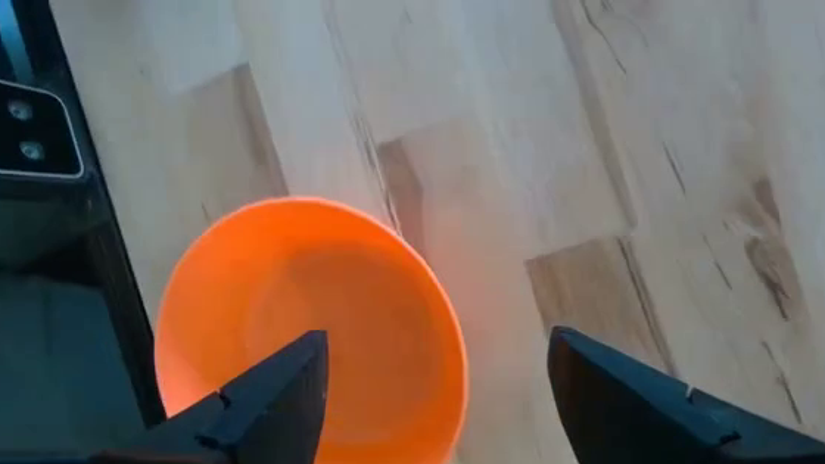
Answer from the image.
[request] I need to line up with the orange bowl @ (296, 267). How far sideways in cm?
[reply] About 5.5 cm left.
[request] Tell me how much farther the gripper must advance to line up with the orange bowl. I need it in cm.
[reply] Estimated 10.0 cm.
